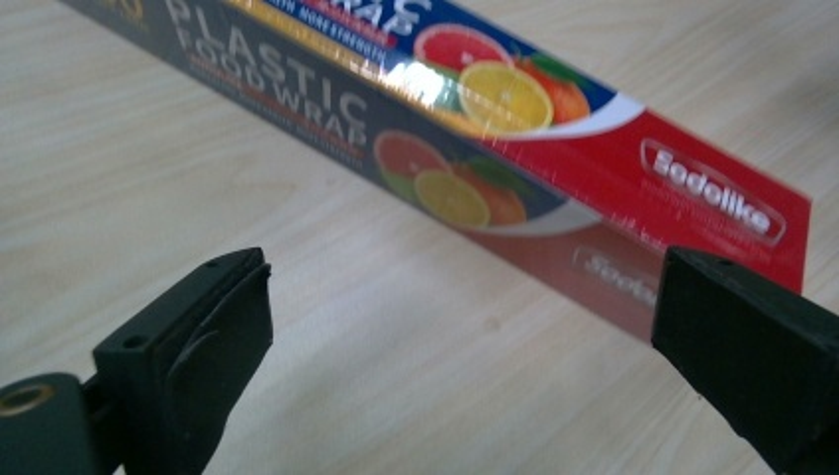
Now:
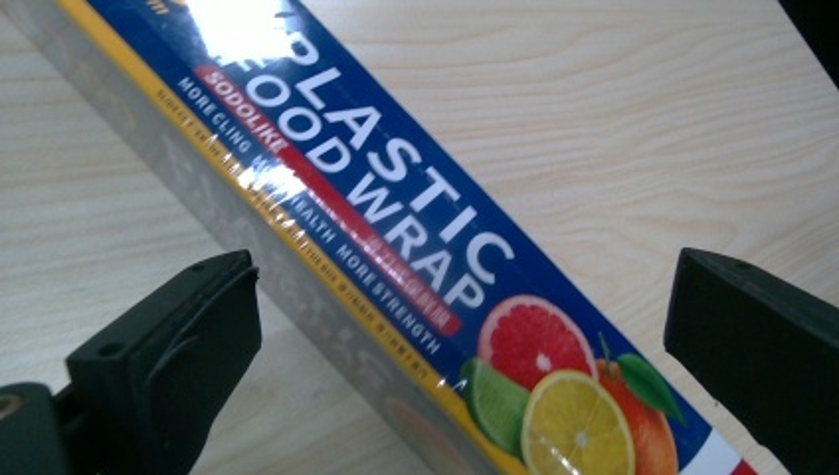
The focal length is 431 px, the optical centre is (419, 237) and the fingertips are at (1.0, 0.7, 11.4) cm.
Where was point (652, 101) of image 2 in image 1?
out of view
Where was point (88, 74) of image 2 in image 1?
out of view
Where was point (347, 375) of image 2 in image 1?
[347, 160]
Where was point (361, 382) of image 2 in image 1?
[359, 157]
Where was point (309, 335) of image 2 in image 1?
[303, 137]
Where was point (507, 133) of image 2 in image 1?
out of view
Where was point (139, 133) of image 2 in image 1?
[142, 17]
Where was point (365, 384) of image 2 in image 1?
[361, 156]
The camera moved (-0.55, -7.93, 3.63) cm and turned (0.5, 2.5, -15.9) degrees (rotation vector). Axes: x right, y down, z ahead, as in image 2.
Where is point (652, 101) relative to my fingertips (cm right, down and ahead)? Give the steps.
In image 1: out of view, so can't triangulate
Estimated depth: about 24.1 cm
Right of the camera = (x - centre x) * depth / focal length = (652 - 419) * 24.1 / 431 = 13.0 cm
Down from the camera = (y - centre y) * depth / focal length = (101 - 237) * 24.1 / 431 = -7.6 cm
From the fingertips = (right, down, depth) - fingertips = (13.0, -7.6, 24.1) - (1.0, 0.7, 11.4) = (12.0, -8.3, 12.7) cm
Between the fingers? no
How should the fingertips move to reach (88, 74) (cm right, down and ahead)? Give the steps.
In image 1: out of view, so can't triangulate
Estimated depth: about 11.9 cm
Right of the camera: about -9.3 cm
Down from the camera: about -4.6 cm
From the fingertips = (right, down, depth) - fingertips = (-9.3, -4.6, 11.9) - (1.0, 0.7, 11.4) = (-10.3, -5.3, 0.5) cm
Between the fingers? no
